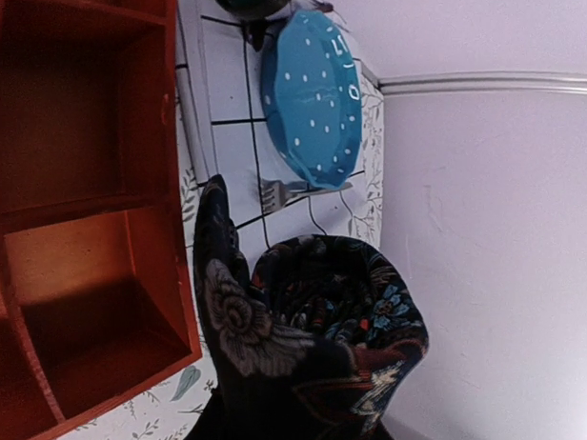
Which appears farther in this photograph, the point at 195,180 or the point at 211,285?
the point at 195,180

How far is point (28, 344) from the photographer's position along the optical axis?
0.088 m

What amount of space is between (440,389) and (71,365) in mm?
690

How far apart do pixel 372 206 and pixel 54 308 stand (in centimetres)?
48.2

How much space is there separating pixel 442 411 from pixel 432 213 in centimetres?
44.2

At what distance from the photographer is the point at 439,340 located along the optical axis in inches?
23.21

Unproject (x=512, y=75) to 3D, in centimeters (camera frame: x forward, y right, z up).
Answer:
(46.9, 40.7, 26.6)

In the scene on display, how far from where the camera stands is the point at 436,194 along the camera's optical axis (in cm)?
58.8

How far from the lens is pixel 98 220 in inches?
6.16

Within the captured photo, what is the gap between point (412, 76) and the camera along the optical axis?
569mm

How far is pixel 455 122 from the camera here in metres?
0.559

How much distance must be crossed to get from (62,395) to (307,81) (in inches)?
12.95

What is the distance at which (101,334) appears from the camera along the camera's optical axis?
6.20 inches

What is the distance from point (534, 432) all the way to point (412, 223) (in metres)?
0.559

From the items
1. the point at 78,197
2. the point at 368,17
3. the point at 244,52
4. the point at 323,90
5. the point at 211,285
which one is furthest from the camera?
the point at 368,17

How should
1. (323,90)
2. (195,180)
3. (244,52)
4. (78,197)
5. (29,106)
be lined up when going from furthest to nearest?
(323,90) → (244,52) → (195,180) → (78,197) → (29,106)

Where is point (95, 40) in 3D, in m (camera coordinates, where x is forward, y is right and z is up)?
(0.127, -0.101, 0.092)

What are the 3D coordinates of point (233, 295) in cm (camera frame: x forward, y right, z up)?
(6.1, -1.2, -1.5)

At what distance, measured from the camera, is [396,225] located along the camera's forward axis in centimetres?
63.1

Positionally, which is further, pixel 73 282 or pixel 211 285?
pixel 73 282

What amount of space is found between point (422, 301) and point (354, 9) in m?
0.536

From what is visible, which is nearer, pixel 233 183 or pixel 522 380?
pixel 233 183

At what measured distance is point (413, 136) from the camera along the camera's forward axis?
606mm
